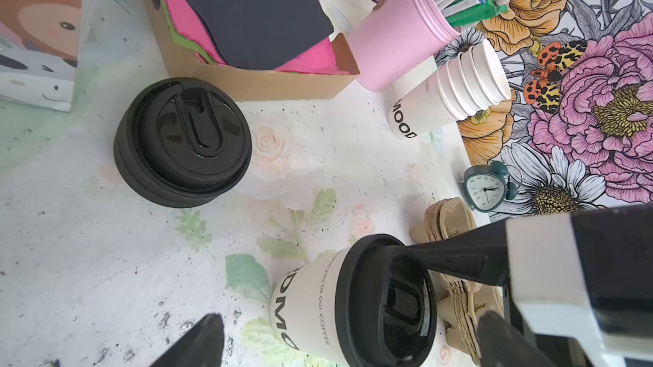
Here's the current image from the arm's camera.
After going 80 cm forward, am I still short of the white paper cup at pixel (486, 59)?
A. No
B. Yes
A.

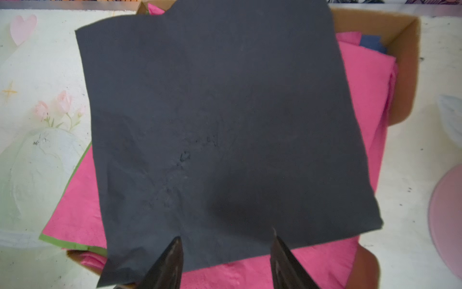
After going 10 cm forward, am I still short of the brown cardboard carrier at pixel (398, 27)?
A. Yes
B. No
B.

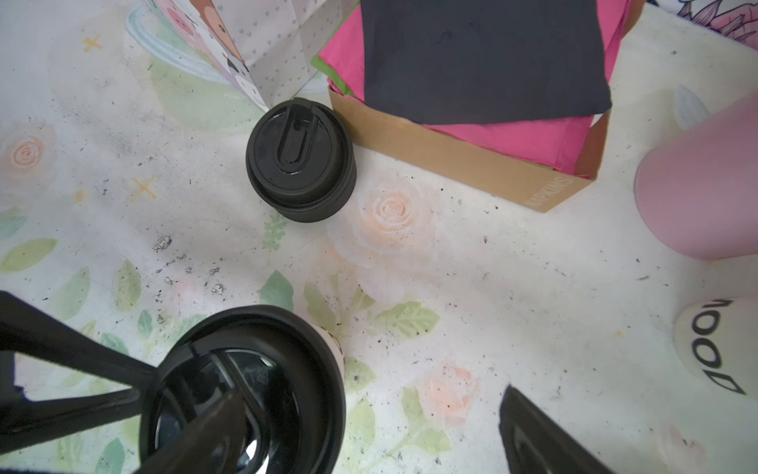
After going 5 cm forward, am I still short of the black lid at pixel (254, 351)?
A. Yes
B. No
B.

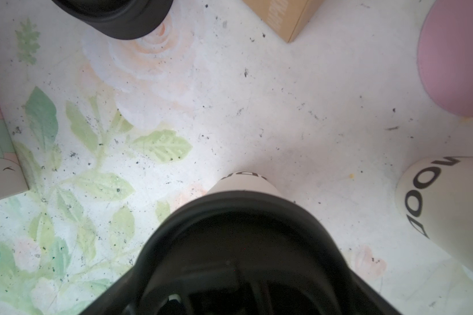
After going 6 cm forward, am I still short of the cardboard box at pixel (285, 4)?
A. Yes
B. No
A.

